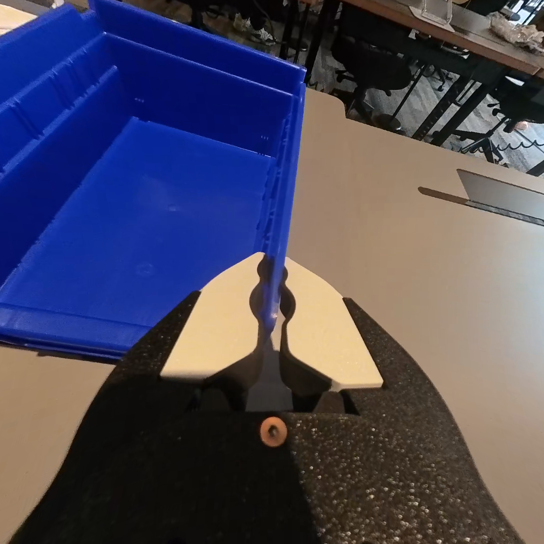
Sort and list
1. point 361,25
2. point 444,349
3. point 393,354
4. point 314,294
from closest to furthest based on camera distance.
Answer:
point 393,354
point 314,294
point 444,349
point 361,25

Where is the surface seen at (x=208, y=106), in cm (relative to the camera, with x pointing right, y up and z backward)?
(-7.5, 19.7, -27.2)

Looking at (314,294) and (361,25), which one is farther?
(361,25)

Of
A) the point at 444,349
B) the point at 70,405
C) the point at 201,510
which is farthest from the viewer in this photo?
the point at 444,349

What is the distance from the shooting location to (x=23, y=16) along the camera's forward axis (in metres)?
0.323

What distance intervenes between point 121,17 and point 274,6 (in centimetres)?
139.0

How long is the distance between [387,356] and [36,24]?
1.023ft

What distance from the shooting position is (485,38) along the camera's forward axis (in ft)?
4.010

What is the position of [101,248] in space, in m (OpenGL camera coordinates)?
(-0.154, 0.021, -0.205)

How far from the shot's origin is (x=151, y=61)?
0.785ft

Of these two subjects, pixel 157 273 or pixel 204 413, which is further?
pixel 157 273

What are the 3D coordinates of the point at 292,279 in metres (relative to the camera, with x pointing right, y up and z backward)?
(0.009, -0.003, -0.102)

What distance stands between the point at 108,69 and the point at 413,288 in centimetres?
42.1

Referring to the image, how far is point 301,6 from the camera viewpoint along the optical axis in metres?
1.695

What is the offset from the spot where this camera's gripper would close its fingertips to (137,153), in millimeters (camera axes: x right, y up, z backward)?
(-155, 126, -121)

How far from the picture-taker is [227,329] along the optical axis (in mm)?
77

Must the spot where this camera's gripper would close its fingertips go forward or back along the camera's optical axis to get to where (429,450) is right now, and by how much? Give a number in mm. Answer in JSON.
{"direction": "back", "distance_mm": 94}

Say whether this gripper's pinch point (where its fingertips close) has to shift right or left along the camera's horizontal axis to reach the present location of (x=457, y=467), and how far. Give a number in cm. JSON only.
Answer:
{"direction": "right", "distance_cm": 3.9}

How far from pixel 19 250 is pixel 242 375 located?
8.93 inches

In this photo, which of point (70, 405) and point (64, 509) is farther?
point (70, 405)

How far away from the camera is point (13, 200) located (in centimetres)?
17.0

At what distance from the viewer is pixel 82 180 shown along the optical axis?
23.0 cm

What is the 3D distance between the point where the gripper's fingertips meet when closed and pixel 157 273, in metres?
0.122

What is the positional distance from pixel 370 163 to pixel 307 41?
3256mm

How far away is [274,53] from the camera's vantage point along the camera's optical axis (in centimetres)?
232.8

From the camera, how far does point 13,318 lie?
0.122 m

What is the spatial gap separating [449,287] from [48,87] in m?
0.469
